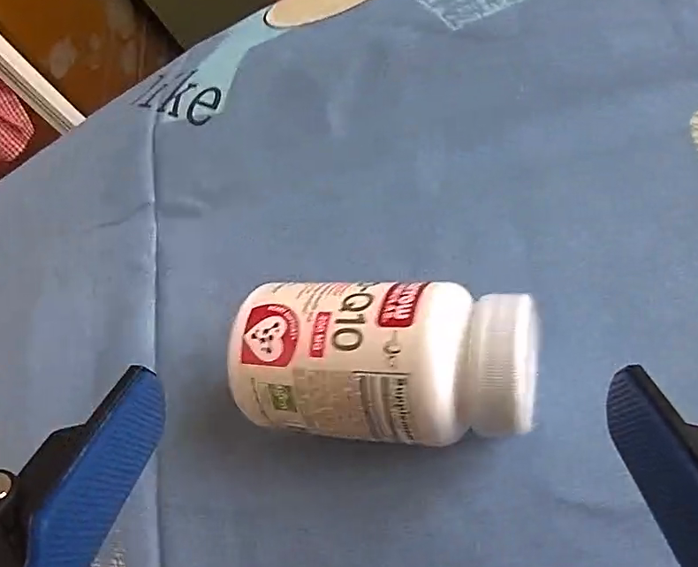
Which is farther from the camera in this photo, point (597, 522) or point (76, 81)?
point (76, 81)

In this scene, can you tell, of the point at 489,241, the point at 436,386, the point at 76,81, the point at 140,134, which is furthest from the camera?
the point at 76,81

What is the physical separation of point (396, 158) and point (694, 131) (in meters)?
0.12

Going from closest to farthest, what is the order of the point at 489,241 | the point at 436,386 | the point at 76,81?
1. the point at 436,386
2. the point at 489,241
3. the point at 76,81

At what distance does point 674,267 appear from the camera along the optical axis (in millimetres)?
161

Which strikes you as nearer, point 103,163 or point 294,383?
point 294,383

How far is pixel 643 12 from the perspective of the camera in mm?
193

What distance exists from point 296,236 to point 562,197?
0.11 meters

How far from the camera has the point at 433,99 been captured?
221mm

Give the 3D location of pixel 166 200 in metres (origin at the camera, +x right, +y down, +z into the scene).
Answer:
(-0.092, -0.040, 0.262)

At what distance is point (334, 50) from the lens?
24.7 centimetres

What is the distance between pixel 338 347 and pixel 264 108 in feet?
0.49

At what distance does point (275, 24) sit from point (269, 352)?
0.19 metres

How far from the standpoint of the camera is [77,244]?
0.28 metres

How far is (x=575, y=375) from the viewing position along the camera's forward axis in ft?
0.54

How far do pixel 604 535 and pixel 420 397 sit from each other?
0.251 ft

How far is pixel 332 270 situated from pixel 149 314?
0.307ft

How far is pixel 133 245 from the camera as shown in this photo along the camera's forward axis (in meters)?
0.26

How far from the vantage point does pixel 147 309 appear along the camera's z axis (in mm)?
244

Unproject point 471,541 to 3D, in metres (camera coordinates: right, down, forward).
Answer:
(0.037, 0.083, 0.157)

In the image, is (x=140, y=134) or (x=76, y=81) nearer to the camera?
(x=140, y=134)

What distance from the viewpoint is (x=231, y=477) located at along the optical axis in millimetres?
197

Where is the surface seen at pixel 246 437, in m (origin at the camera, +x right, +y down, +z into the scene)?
(-0.039, 0.059, 0.201)
